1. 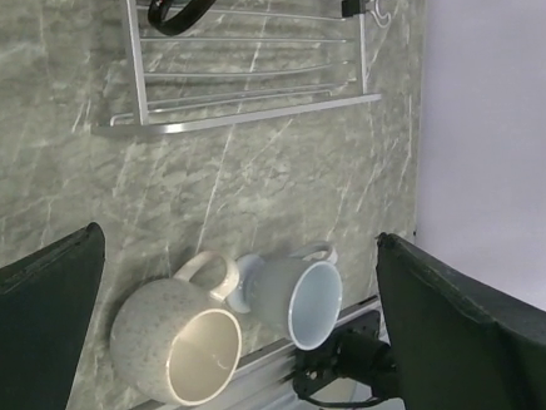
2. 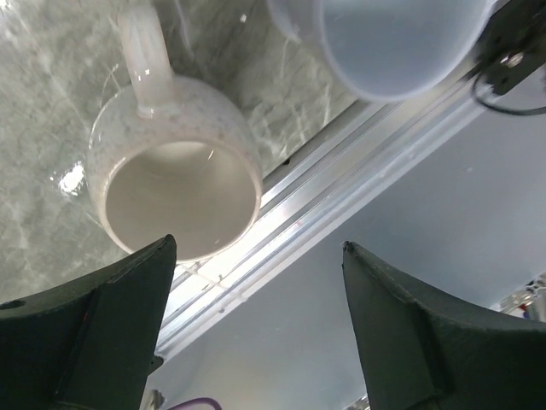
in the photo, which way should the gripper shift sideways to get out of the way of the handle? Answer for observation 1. right
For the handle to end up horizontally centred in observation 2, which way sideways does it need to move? right
